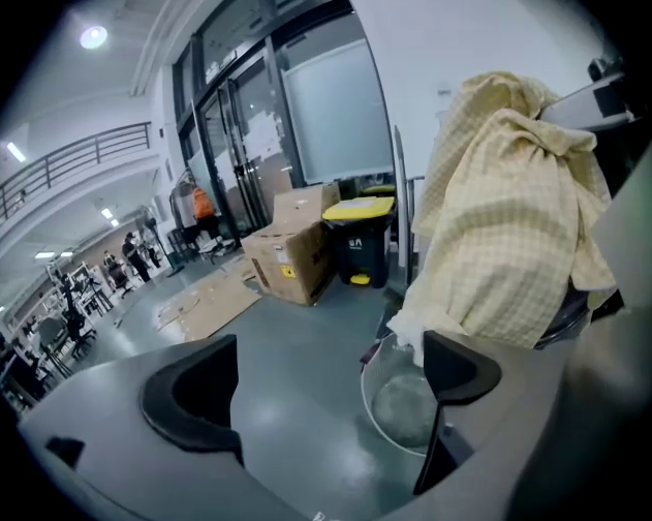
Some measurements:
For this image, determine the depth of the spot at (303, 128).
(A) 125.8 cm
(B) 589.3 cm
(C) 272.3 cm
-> A
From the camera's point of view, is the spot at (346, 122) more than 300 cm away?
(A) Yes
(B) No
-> B
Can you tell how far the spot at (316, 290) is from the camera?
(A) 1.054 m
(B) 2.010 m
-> A
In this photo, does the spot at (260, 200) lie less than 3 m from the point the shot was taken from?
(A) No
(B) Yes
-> B
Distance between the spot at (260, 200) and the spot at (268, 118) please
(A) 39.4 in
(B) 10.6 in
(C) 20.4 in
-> A
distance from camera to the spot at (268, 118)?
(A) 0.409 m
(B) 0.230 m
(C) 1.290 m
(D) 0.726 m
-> C
